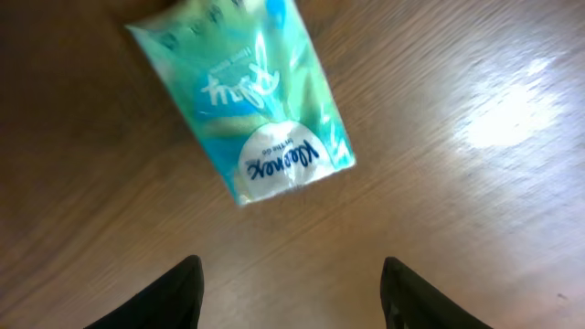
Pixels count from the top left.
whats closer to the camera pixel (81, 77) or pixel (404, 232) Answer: Pixel (81, 77)
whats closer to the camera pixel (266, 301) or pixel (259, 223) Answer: Pixel (259, 223)
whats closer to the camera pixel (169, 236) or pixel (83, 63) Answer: Pixel (83, 63)
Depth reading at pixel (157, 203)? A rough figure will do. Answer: 157 mm
